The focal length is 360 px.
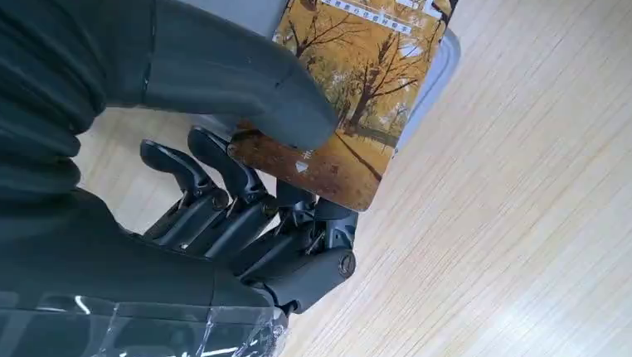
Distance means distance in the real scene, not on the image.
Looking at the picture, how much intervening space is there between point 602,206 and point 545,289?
67mm

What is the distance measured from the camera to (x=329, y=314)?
0.715 ft

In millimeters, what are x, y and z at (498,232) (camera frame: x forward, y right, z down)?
(212, 110, 33)

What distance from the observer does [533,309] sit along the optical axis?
9.76 inches

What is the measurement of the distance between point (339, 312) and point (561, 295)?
0.162 metres

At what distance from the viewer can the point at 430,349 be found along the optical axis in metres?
0.247

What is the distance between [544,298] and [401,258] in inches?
4.82

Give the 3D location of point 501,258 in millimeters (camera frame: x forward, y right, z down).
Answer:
(221, 117, 50)

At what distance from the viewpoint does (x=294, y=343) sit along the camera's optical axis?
0.222 meters

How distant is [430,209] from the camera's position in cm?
19.7

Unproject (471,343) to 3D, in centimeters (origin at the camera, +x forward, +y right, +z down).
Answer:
(25.2, 11.2, 11.9)

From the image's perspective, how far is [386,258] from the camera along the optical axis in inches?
8.14

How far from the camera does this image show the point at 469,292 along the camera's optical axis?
23.0 cm

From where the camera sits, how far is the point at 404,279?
0.216 m

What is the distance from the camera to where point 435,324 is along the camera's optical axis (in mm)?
237
